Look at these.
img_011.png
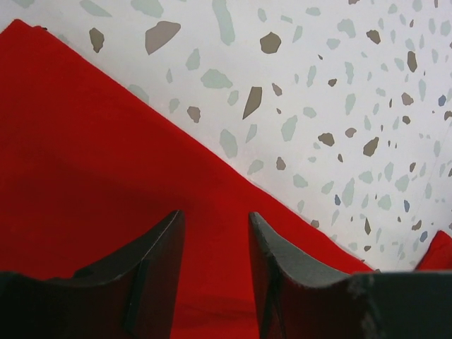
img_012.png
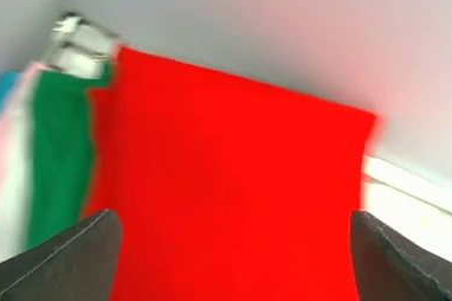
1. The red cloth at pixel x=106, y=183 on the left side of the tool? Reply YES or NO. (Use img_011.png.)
YES.
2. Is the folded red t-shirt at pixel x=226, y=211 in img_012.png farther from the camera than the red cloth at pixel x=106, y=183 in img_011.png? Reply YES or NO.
YES.
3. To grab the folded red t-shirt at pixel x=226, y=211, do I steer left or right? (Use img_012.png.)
Left.
